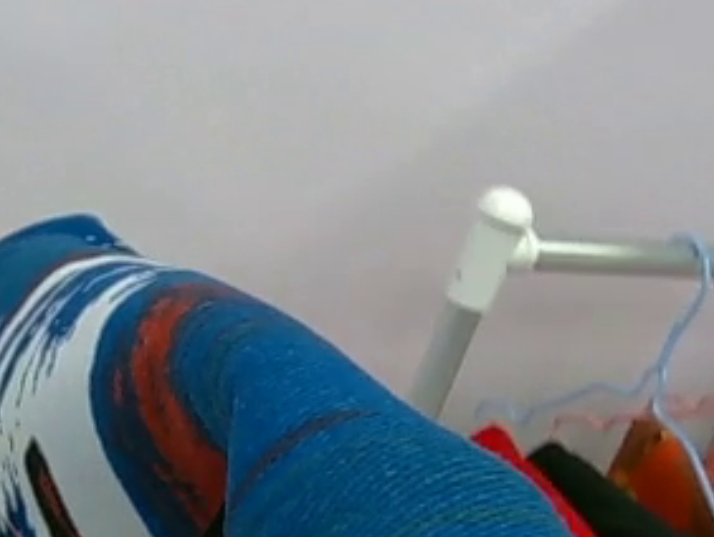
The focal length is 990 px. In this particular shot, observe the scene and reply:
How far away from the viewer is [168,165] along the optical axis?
0.67 meters

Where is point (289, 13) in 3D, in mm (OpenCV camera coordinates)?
(-45, -163, 662)

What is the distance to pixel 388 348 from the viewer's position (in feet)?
2.66

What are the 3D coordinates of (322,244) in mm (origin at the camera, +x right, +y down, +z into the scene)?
(-27, -17, 744)

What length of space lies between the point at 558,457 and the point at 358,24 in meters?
0.38

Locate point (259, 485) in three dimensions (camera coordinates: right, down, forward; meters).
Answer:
(-0.010, 0.023, 0.102)

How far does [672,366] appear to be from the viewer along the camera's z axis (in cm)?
95.6

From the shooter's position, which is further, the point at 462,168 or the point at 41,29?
the point at 462,168

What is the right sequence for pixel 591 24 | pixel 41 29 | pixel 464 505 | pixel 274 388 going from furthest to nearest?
pixel 591 24
pixel 41 29
pixel 274 388
pixel 464 505

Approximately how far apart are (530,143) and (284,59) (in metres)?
0.22

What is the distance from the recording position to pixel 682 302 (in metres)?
0.93

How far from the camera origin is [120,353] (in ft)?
0.51

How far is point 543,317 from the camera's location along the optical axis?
2.855ft

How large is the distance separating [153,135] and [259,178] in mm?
84

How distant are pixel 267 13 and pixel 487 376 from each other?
14.77 inches

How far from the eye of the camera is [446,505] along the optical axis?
0.09 metres

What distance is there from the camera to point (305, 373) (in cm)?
12.0

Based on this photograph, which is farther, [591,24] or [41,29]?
[591,24]

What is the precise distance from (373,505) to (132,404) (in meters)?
0.07

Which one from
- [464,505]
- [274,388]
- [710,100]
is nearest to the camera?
[464,505]

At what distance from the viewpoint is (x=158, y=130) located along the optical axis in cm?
65.4

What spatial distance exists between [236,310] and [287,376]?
29mm

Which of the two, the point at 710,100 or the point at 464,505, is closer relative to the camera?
the point at 464,505
